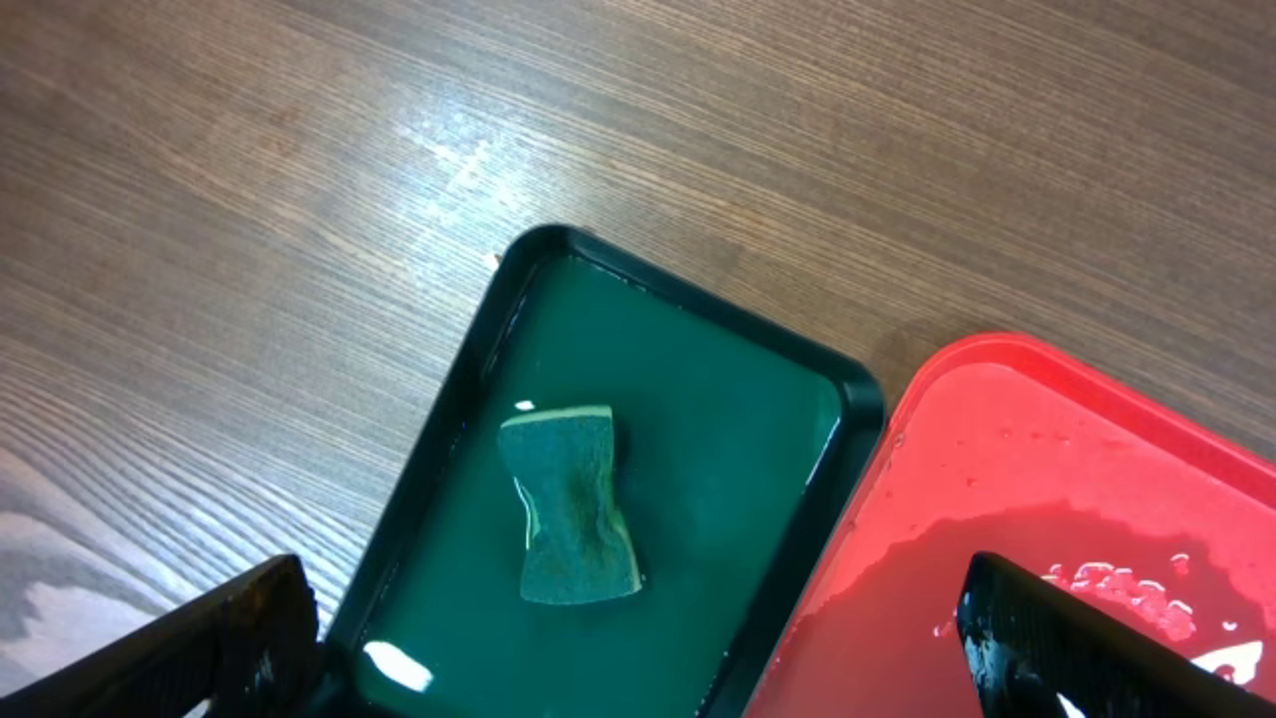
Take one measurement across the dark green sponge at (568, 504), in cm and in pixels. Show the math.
Actual size ≈ 8.8 cm
Edges: (554, 411), (583, 602)
Size in the image = √((583 - 554)² + (602 - 411)²) = 193 px
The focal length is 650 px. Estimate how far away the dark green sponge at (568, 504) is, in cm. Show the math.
Distance from the camera = focal length × actual size / size in the image = 650 × 8.8 / 193 = 29.6 cm
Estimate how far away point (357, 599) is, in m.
0.325
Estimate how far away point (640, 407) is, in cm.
32.7
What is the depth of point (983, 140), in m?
0.325
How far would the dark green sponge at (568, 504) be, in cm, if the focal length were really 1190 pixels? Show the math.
Distance from the camera = focal length × actual size / size in the image = 1190 × 8.8 / 193 = 54.3 cm
